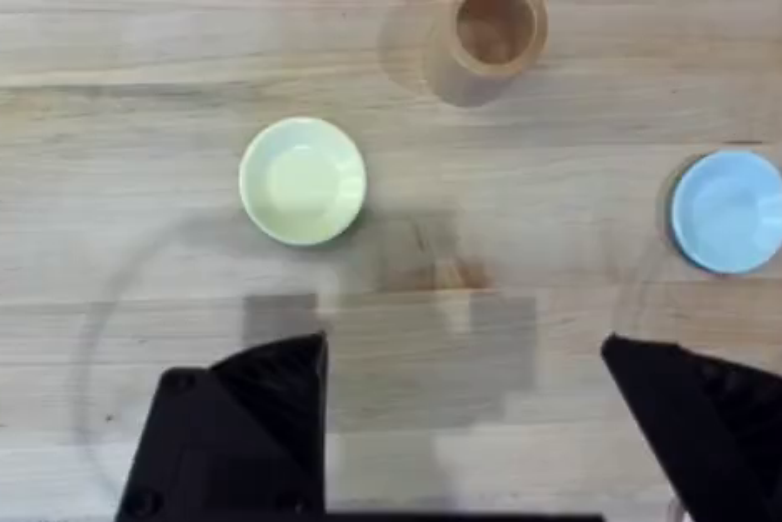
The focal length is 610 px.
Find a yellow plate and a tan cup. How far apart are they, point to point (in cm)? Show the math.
Yellow plate: at (304, 185), depth ≈ 38.7 cm
Tan cup: at (489, 35), depth ≈ 37.8 cm
Gap in the image plane ≈ 14.8 cm
Depth gap = 38.7 - 37.8 = 0.9 cm
Total distance = √(gap in the image plane² + depth gap²) = √(14.8² + 0.9²) = 14.8 cm
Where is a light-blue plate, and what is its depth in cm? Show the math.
Location: (732, 210)
Edges: (731, 150), (731, 274)
Span in the image = 274 - 150 = 124 px
Actual span ≈ 8.0 cm
Distance = focal length · actual span / span in the image = 610 · 8.0 / 124 = 39.4 cm
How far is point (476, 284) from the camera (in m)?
0.399
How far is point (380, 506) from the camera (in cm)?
40.3
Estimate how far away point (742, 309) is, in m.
0.408
